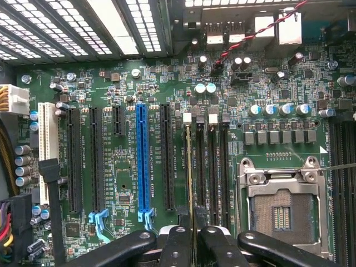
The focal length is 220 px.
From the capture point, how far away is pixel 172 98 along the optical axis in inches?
7.56

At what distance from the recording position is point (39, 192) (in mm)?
192

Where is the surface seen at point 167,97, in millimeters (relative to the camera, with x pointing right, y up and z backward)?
(-9, 34, -192)

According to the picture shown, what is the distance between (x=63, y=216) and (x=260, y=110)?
7.79 inches

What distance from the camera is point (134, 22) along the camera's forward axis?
137 millimetres

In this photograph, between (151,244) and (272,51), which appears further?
(272,51)

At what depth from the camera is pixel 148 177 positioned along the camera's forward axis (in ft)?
0.609

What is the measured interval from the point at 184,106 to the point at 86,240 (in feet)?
0.481

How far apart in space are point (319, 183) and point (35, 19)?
9.35 inches

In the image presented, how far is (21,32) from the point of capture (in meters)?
0.142

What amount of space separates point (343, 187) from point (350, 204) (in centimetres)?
1.5

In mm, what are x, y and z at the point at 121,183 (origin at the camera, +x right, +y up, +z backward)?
(-50, -41, -192)

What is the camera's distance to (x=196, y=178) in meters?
0.188

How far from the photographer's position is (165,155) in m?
0.185

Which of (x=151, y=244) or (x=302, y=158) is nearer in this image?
(x=151, y=244)

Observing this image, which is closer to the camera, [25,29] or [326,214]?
[25,29]

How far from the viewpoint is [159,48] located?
177 mm
